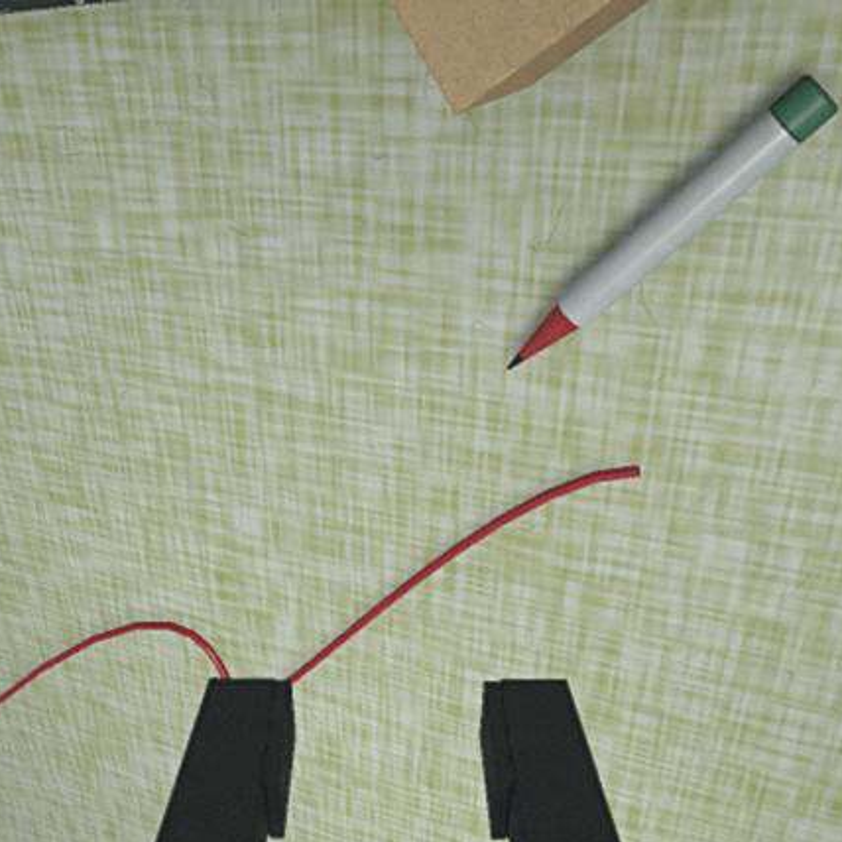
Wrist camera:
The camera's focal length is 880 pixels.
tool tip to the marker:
22 cm
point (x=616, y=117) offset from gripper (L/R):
right 8 cm
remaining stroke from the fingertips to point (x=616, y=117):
22 cm
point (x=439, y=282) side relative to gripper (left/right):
right
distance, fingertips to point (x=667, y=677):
30 cm
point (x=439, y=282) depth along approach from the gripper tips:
24 cm
